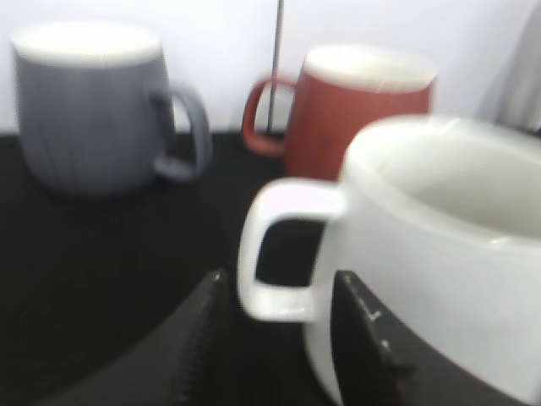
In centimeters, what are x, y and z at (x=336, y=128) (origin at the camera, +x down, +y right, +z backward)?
(-3.4, 3.7, -23.5)

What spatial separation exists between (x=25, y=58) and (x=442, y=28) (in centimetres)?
30.9

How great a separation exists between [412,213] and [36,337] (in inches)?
5.92

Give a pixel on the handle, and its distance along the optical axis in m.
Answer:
(280, 255), 0.221 m

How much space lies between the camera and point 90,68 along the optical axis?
0.691ft

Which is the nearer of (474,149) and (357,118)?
(474,149)

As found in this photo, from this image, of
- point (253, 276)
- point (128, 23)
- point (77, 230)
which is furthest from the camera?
point (128, 23)

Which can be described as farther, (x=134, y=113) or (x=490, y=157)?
(x=134, y=113)

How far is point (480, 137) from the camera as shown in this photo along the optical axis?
16.1 centimetres

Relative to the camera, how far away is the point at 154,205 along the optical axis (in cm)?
25.1

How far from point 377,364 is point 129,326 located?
12.9 cm

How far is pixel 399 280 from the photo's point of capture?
11.8cm

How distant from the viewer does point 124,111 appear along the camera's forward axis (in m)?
0.228

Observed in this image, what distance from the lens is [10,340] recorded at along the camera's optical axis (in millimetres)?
164

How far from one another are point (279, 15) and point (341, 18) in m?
0.051

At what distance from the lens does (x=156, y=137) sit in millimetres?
252

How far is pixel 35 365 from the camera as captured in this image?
155mm

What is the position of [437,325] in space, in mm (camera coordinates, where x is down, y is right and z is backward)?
(38, 47, -118)
